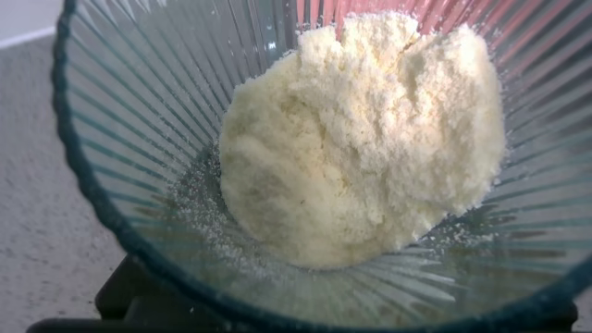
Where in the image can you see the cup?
[139,120]

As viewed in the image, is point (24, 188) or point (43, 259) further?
point (24, 188)

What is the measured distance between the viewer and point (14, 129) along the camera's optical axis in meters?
0.27

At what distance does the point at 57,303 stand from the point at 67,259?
3.1cm

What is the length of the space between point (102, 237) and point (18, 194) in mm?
90

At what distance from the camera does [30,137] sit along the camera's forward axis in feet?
0.86

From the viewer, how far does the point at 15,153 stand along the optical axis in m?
0.26

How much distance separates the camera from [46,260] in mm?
228

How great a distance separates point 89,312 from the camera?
0.21 meters

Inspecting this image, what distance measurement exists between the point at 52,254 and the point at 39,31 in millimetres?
224

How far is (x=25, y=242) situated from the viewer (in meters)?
0.23

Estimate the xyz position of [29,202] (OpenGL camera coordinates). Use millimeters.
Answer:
(-216, -30, -244)

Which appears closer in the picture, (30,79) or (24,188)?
(24,188)

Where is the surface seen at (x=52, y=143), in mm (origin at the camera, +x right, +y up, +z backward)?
(-209, 19, -259)

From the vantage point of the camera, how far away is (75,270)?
0.22m

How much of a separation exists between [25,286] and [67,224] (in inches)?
2.01

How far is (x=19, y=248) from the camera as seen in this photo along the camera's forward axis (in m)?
0.23
